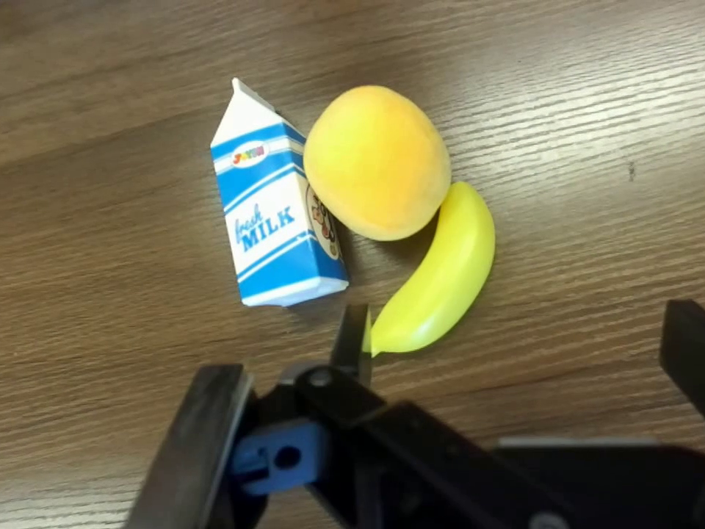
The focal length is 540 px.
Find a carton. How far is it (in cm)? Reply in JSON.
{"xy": [275, 216], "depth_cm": 24.0}
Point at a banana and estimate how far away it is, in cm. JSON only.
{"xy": [452, 272], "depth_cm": 24.6}
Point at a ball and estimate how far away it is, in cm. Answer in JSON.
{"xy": [377, 162], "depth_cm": 21.8}
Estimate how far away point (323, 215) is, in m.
0.256
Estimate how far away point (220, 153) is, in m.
0.251
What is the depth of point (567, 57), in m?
0.271
